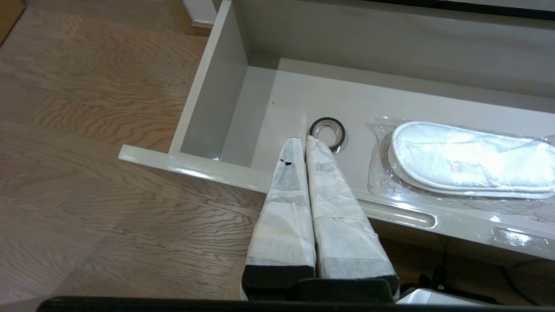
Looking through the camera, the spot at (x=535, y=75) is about 0.456 m away.
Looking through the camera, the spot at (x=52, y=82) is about 1.163 m away.
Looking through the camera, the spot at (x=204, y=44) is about 1.120 m away.
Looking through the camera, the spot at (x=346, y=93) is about 0.557 m away.
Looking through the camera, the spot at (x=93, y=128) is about 1.064 m away.
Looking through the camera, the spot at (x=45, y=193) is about 0.999 m away.
